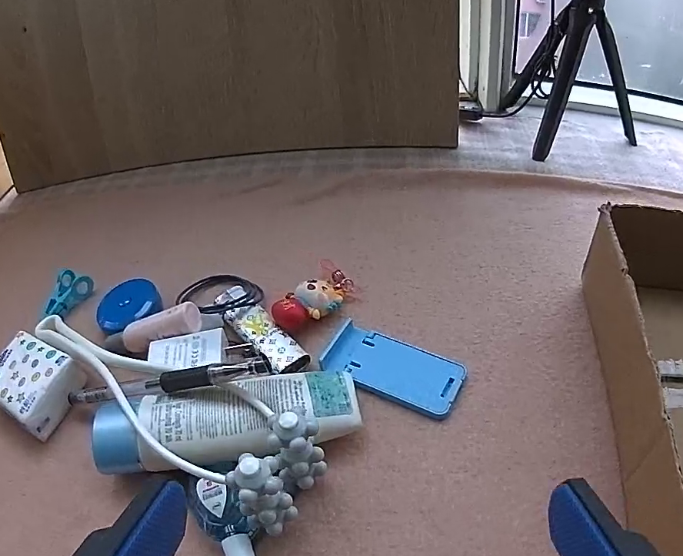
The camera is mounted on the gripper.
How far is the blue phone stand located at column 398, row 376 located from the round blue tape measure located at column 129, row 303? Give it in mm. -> 195 mm
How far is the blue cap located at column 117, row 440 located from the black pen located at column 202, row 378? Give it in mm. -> 58 mm
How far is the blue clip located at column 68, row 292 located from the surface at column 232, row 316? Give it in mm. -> 152 mm
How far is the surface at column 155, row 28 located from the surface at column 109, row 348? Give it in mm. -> 326 mm
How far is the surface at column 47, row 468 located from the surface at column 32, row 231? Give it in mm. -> 312 mm
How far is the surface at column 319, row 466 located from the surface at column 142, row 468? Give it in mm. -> 94 mm
